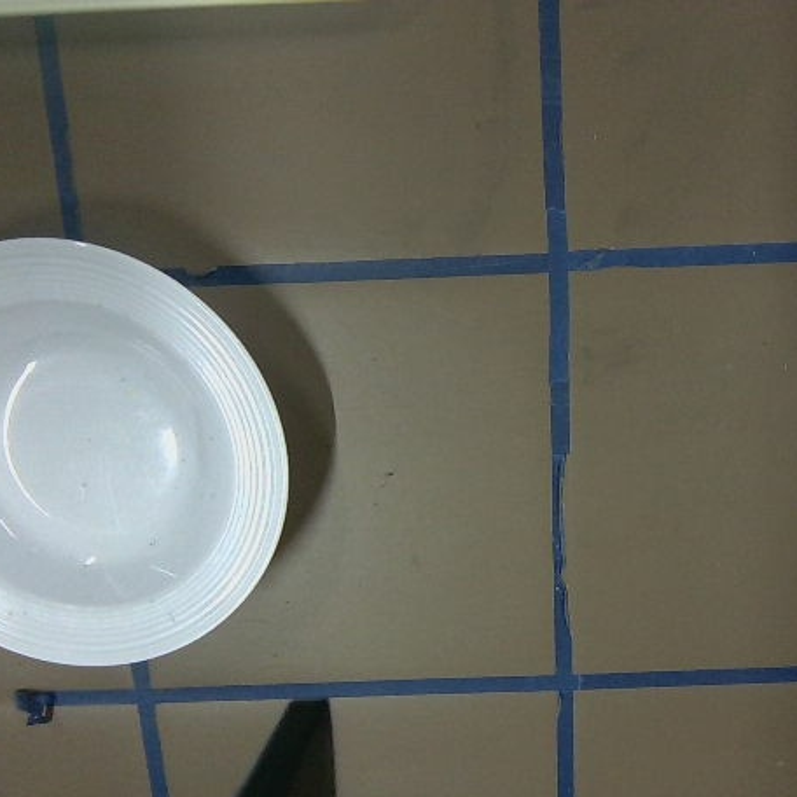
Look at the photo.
<question>Which way should the end effector shift to line up with the plate near x=100, y=446, left or right?</question>
<answer>Left</answer>
<question>the depth at the plate near x=100, y=446?</question>
<answer>0.429 m</answer>
